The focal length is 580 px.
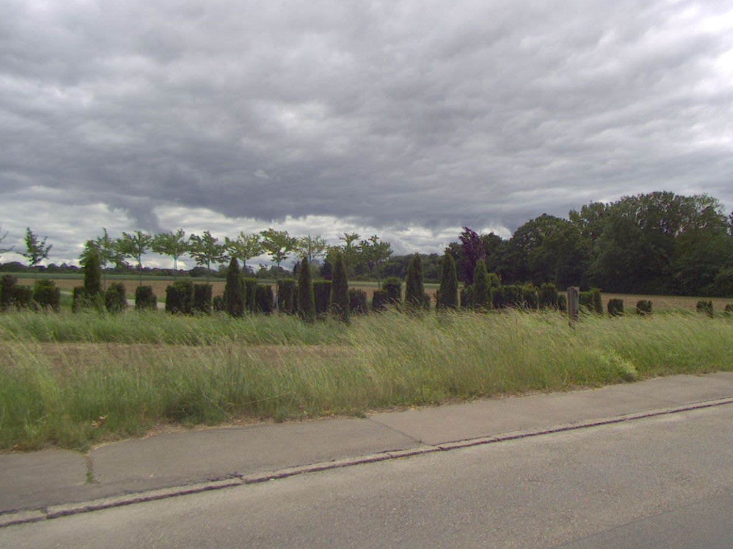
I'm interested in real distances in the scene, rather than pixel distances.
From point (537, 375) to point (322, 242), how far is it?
19.9 meters

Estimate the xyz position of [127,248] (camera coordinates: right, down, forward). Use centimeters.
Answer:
(-1118, -118, 2741)

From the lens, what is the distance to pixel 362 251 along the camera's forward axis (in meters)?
27.0

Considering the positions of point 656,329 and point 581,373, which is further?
point 656,329

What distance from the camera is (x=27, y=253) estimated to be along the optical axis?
27.4 metres

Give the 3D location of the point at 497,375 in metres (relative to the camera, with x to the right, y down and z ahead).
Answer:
(1.94, 1.45, 8.60)

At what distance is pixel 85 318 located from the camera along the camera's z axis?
17.1 meters

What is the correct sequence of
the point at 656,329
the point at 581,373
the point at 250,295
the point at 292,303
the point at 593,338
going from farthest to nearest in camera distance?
the point at 292,303
the point at 250,295
the point at 656,329
the point at 593,338
the point at 581,373

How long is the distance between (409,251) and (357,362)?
12.2 m

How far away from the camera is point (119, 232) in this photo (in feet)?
90.3

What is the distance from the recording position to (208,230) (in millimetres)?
27221

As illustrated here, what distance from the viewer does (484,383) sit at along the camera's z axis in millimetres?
8292

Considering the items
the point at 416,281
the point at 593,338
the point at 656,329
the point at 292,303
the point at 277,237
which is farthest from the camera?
the point at 277,237

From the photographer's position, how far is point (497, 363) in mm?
8724

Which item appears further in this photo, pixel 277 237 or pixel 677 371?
pixel 277 237

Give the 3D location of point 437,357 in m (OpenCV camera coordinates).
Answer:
(1.02, 1.15, 8.31)

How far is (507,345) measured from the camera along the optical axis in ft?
31.2

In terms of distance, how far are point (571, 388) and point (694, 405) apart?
1.64 meters

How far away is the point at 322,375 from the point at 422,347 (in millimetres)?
1653

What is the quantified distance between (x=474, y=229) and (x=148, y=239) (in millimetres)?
15539

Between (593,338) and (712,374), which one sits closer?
(712,374)

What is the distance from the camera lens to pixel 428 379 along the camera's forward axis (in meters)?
8.05

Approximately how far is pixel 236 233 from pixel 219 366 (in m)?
21.1
